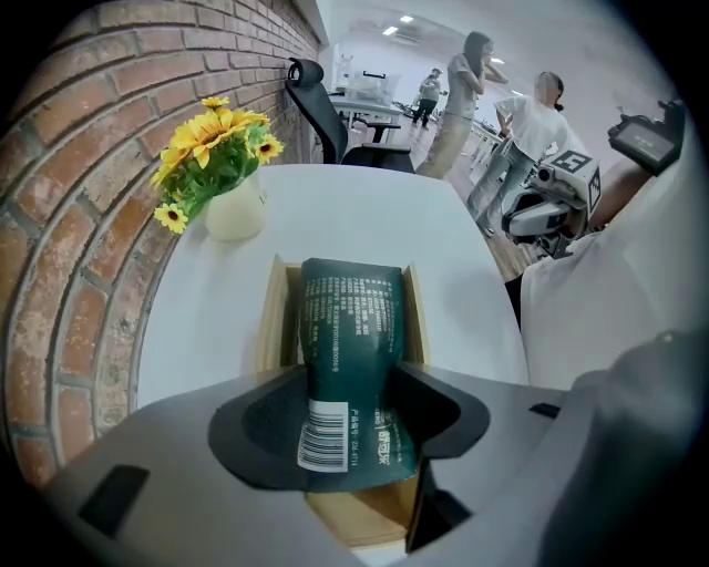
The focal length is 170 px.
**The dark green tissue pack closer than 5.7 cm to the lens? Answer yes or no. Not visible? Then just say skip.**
No.

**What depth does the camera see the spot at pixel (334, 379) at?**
Roughly 8.8 cm.

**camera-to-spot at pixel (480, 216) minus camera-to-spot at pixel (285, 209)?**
Roughly 116.4 cm.

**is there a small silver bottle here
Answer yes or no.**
No.

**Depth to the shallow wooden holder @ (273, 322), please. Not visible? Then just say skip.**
Roughly 11.4 cm.

